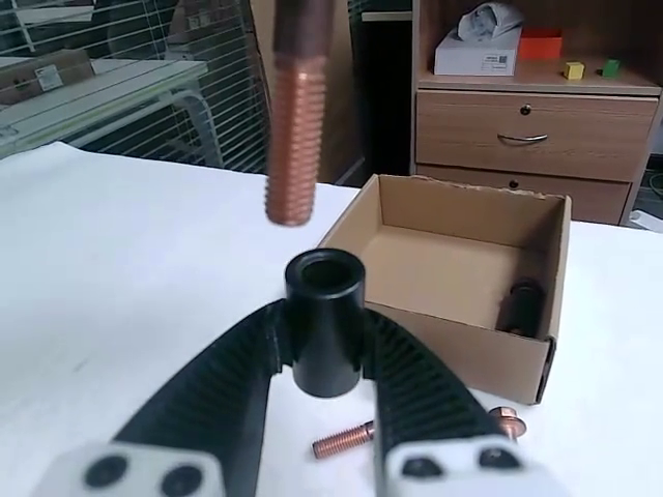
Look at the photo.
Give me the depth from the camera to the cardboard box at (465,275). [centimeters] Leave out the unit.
35.8

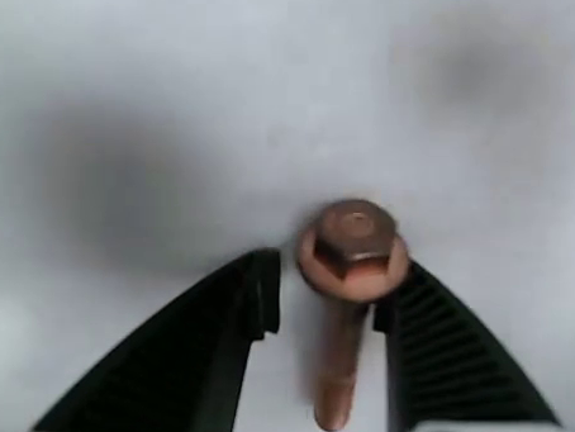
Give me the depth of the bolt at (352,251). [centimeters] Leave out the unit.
11.7

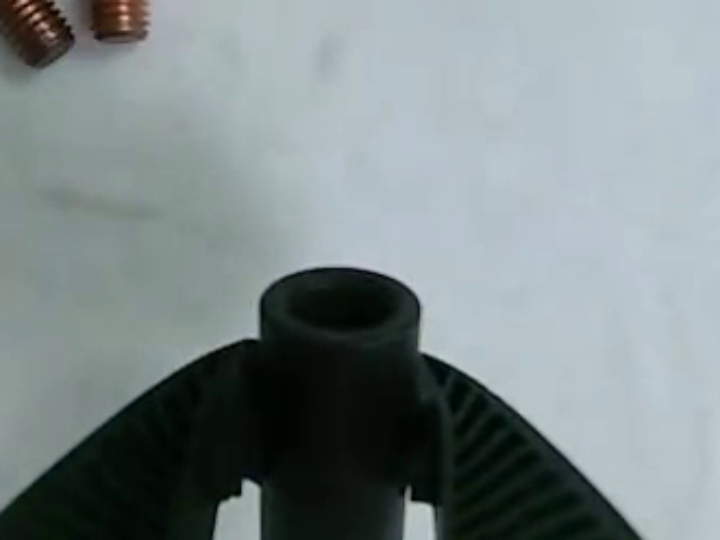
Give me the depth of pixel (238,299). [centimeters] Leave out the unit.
16.0

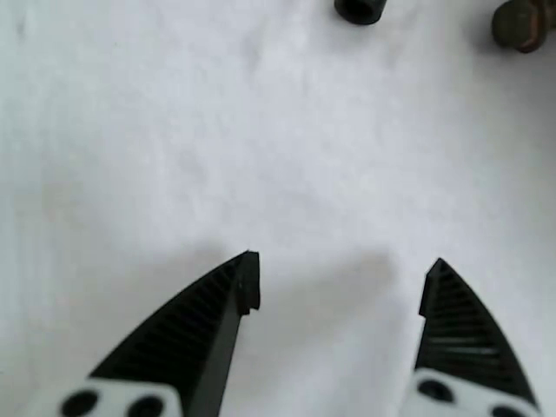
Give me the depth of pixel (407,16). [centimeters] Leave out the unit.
16.3

